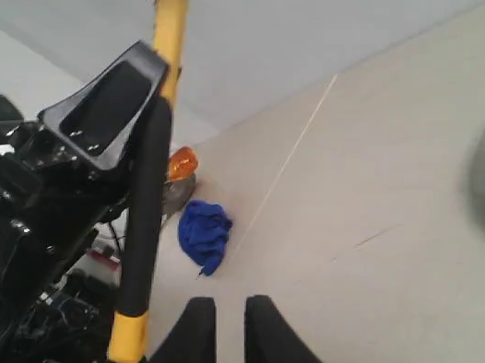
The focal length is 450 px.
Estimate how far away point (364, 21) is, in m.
0.74
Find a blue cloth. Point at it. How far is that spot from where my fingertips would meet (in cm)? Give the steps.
Where the fingertips would meet: pixel (230, 330), depth ≈ 12.0 cm
Blue cloth: pixel (205, 225), depth ≈ 94.2 cm
Forward = object depth − fingertip depth = 94.2 − 12.0 = 82.2 cm
Right of the fingertips ≈ -4.3 cm
Down from the fingertips ≈ 1.2 cm
Total distance = √(forward² + right² + down²) = √(82.2² + (-4.3)² + 1.2²) = 82.3 cm
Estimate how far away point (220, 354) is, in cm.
66.9
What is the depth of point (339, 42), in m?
0.83
